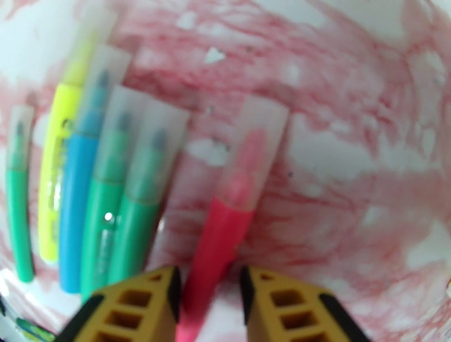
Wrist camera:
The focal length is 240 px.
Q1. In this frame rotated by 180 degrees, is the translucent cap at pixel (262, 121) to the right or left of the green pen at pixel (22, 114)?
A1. Left.

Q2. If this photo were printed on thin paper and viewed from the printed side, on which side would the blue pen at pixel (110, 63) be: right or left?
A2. Left.

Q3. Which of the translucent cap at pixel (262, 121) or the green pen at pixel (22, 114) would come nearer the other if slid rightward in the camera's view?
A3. The green pen.

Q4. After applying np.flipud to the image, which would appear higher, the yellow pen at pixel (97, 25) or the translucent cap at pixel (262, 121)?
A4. The translucent cap.

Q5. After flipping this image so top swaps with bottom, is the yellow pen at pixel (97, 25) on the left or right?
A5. Left.

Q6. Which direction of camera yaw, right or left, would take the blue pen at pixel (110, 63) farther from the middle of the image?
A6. Right.

